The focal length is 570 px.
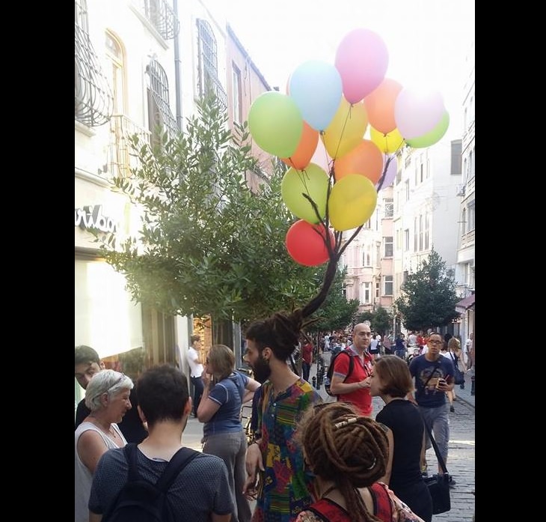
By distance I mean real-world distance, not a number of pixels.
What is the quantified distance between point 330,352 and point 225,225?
166 cm

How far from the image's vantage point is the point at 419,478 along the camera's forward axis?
2.38m

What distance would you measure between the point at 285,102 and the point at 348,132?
0.34m

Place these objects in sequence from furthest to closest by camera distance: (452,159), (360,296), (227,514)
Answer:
(360,296) → (452,159) → (227,514)

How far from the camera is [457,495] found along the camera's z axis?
2.95m

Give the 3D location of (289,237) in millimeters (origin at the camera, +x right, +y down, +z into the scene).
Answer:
(82, -117, 2768)

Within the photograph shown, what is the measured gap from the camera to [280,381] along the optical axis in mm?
2383

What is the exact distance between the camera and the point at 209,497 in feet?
5.75

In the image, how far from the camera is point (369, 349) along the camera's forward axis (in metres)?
3.63

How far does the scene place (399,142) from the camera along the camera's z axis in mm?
2746

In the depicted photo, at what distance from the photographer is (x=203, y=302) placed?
325 cm

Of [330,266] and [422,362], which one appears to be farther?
[422,362]

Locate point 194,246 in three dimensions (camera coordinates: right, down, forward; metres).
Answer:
(-0.45, -0.08, 3.22)

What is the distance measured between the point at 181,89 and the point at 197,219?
982 millimetres

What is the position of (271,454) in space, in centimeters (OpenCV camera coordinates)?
(-1, 79, 231)

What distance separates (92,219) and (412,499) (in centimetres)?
225

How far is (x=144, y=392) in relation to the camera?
1.87 m

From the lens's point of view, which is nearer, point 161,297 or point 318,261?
point 318,261

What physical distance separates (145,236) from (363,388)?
5.32 feet

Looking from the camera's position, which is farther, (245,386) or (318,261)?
(245,386)

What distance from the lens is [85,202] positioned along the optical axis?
3018 mm

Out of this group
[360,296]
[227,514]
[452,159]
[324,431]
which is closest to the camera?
[324,431]

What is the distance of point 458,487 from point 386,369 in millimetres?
897
